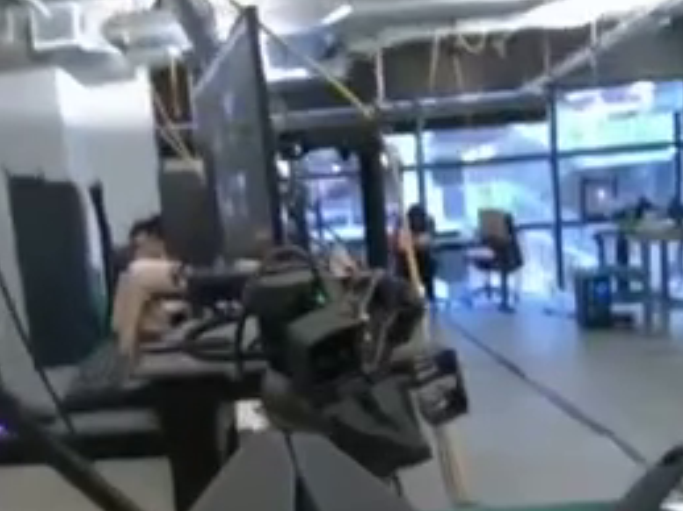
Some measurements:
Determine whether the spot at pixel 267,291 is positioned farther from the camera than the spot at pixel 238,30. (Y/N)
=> N
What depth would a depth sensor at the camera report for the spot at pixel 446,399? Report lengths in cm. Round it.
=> 68 centimetres
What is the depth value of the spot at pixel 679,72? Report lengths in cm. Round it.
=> 569 centimetres
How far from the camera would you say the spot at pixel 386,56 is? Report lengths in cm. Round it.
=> 575 centimetres
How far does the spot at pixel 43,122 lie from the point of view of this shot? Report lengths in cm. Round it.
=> 531 centimetres
